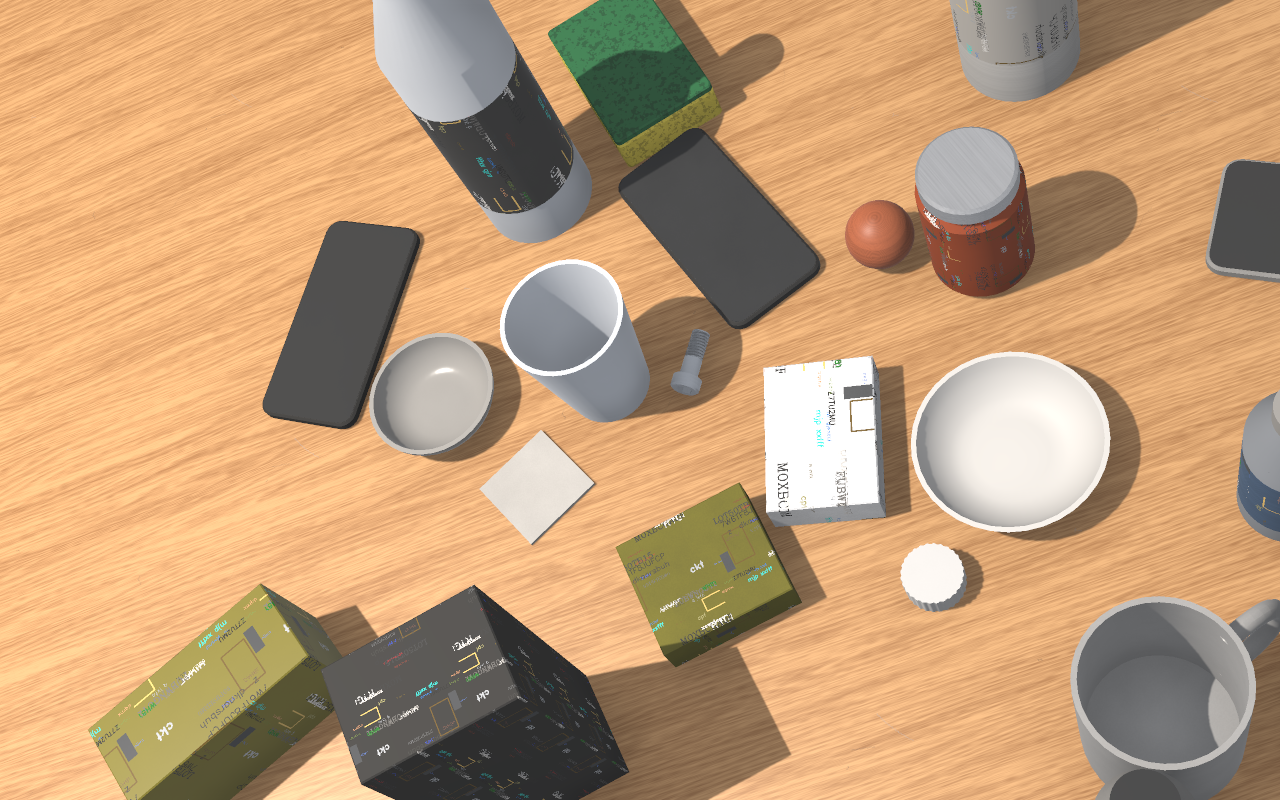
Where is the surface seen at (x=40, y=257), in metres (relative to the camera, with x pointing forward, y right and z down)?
(1.223, -0.455, -0.108)

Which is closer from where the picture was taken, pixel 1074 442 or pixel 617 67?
pixel 1074 442

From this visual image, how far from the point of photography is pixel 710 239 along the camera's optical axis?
104.9 cm

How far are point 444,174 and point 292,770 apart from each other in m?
0.424

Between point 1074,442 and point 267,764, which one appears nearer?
point 1074,442

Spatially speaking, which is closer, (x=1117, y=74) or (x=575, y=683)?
(x=575, y=683)

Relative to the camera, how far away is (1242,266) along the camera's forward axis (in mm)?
938

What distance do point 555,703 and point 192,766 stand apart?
0.810 ft

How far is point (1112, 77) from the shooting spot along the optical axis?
1.023 m

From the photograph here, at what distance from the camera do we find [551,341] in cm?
101.2

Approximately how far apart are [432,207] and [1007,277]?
0.409m

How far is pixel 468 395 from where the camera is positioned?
3.474ft

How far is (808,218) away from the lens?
1.044m

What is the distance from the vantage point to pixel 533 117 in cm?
100.3

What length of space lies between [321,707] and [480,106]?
377 mm

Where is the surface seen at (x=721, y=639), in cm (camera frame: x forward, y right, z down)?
(93.7, 4.7, 13.9)

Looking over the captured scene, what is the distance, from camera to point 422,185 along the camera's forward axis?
114.6cm
